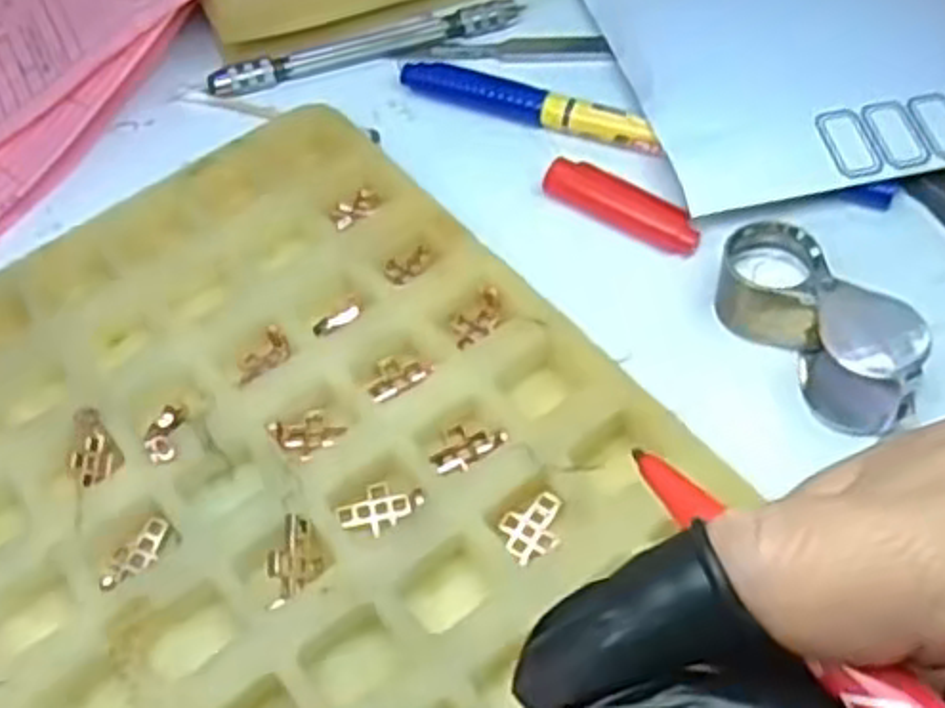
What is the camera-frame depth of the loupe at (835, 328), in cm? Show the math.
Edge pixels: (720, 260), (915, 399)
Real size across the view ~ 5.9 cm
Size in pixels = sqrt((915 - 720)**2 + (399 - 260)**2) = 239 px
Focal length ~ 1080 px
Distance from the camera = focal length * real size / size in pixels = 1080 * 5.9 / 239 = 26.7 cm
